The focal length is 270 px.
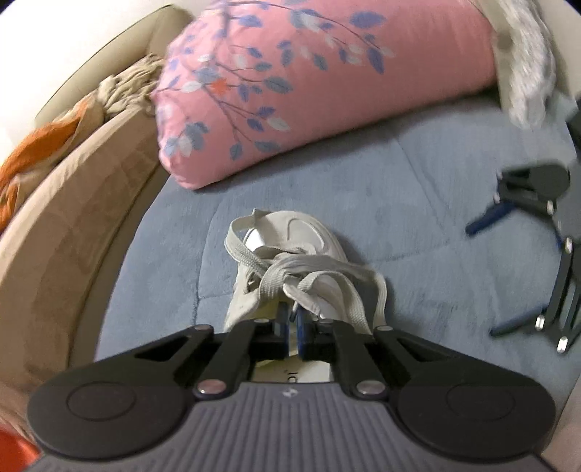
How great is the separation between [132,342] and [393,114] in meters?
0.51

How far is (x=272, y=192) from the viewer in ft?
1.24

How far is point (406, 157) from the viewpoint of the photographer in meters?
0.34

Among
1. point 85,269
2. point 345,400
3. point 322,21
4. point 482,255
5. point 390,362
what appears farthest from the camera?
point 85,269

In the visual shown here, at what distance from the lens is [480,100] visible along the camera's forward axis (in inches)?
14.27

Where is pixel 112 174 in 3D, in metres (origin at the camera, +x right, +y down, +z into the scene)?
(-0.593, -0.237, 0.728)

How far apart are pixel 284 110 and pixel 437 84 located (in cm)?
25.8

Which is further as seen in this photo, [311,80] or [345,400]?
[311,80]

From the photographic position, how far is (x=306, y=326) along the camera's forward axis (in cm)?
10.9

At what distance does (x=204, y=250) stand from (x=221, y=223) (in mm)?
49

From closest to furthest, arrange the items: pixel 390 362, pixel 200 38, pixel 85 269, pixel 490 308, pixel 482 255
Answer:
pixel 390 362
pixel 490 308
pixel 482 255
pixel 200 38
pixel 85 269

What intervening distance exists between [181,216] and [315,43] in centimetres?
33.1

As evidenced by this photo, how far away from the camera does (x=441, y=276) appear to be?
219mm

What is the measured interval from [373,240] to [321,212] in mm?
78

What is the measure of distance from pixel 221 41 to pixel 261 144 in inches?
6.96

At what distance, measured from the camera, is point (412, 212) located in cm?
27.8

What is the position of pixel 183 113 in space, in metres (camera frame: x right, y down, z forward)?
(-0.158, -0.194, 0.341)

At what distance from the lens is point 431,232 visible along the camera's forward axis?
0.830 ft

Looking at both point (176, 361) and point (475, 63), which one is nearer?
point (176, 361)

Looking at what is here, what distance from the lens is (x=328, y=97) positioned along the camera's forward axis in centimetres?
33.6

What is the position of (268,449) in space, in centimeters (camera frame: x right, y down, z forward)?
(-0.4, 3.9, 4.1)

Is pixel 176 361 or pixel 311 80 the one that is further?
pixel 311 80

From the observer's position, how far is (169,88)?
1.097ft
